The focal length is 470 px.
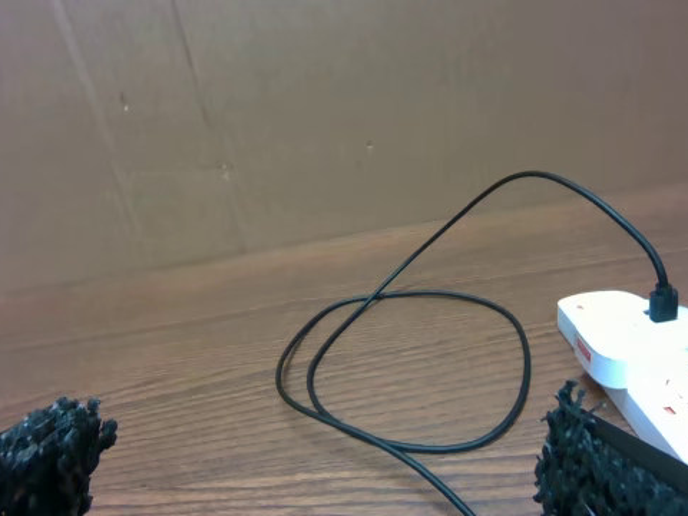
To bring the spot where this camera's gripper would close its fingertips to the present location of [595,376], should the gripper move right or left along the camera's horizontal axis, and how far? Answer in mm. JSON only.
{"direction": "right", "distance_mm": 162}

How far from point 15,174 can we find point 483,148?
623mm

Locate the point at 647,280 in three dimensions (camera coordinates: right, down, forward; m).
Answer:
(0.272, 0.020, 0.425)

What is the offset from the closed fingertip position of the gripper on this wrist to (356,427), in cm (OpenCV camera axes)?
(1.3, 8.7, 23.9)

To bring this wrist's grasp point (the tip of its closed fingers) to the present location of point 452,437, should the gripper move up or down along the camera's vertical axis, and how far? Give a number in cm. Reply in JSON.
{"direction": "down", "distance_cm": 8.5}

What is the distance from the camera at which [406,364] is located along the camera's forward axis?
384 millimetres

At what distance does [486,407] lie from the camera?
1.078ft

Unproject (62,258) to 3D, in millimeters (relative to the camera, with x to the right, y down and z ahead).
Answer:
(-414, 1, 664)

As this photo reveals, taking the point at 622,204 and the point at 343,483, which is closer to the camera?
the point at 343,483

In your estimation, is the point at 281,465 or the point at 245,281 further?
the point at 245,281

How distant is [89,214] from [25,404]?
0.291 m

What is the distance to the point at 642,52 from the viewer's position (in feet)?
1.770

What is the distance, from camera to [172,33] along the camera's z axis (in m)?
0.533

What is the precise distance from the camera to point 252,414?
364mm

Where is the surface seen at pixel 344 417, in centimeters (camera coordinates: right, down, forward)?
(0.0, 11.8, 34.4)

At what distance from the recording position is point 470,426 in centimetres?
31.7

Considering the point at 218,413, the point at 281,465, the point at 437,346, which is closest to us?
the point at 281,465

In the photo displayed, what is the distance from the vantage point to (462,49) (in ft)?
1.770

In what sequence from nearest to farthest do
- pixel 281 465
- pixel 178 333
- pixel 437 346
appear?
pixel 281 465 < pixel 437 346 < pixel 178 333

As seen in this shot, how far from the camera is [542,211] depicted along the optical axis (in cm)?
58.9

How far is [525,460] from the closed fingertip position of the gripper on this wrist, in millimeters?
240

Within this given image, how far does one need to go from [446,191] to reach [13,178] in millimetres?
586

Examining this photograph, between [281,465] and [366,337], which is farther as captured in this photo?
[366,337]

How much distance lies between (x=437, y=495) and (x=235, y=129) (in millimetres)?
471

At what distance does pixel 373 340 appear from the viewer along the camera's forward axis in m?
0.421

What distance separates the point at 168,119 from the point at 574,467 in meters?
0.596

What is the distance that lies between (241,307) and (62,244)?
0.331 meters
